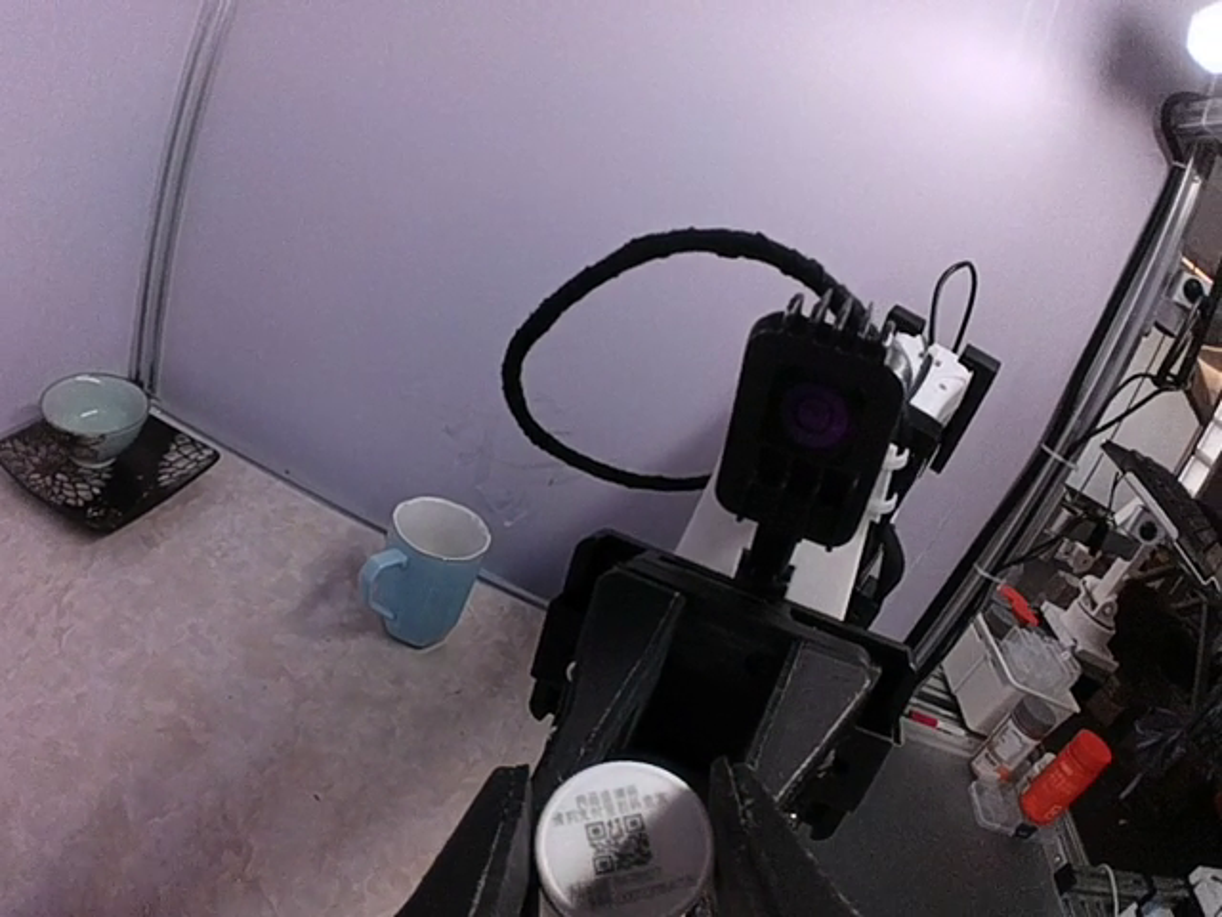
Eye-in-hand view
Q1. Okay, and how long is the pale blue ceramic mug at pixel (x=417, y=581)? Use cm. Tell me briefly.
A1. Roughly 12.9 cm.

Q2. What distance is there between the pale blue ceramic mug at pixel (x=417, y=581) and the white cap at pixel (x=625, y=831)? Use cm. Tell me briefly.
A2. About 45.2 cm.

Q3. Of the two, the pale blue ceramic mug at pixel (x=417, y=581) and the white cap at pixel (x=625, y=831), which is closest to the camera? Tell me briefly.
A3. The white cap sits closer.

